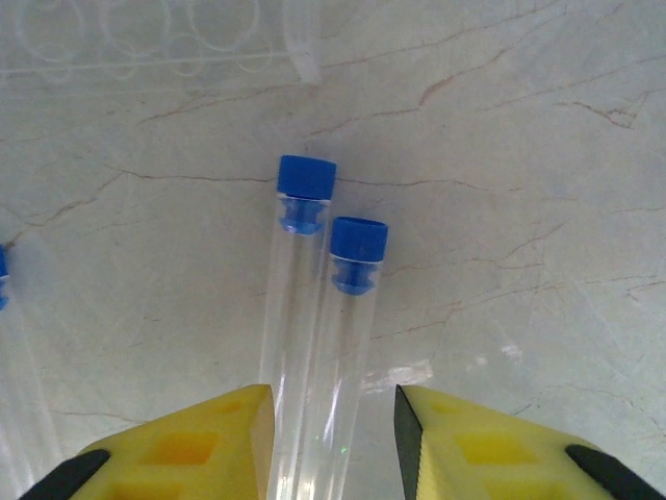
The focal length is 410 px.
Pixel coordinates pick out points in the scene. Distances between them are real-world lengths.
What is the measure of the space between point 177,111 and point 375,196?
63 mm

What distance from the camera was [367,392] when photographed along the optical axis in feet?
0.429

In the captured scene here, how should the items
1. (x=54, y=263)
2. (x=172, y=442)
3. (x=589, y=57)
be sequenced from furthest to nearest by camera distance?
1. (x=54, y=263)
2. (x=589, y=57)
3. (x=172, y=442)

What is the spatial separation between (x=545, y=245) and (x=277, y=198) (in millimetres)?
80

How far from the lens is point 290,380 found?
0.432 ft

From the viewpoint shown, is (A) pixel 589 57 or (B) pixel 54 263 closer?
(A) pixel 589 57

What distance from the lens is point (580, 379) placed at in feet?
0.412

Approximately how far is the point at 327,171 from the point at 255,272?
3.9 cm

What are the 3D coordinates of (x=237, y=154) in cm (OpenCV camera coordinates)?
(-2.6, -2.8, 12.0)

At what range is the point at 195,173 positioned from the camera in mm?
122

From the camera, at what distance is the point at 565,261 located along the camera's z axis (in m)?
0.119

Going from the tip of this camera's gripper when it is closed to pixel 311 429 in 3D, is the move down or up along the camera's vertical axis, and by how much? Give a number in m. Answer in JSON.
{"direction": "down", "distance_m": 0.024}

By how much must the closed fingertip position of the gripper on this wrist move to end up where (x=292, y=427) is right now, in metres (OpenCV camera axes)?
(-0.013, 0.023, 0.042)

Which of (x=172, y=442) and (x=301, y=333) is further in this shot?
(x=301, y=333)

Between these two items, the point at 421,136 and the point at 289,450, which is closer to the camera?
the point at 421,136

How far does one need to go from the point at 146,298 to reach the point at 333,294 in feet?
0.196

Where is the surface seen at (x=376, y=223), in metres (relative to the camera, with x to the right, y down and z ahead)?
(0.014, -0.008, 0.115)

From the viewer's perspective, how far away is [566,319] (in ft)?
0.402

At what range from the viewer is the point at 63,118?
121 millimetres

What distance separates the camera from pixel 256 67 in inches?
4.52

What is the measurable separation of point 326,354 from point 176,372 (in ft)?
0.164

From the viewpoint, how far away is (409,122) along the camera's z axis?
0.115 meters

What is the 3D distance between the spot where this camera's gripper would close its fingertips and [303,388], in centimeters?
4.1

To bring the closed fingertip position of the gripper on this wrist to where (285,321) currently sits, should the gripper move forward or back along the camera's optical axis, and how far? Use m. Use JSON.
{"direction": "forward", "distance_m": 0.035}

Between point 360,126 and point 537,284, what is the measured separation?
0.070 metres

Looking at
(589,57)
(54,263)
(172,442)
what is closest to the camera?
(172,442)

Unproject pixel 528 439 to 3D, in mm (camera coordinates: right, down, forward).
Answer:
(32, 30, 66)
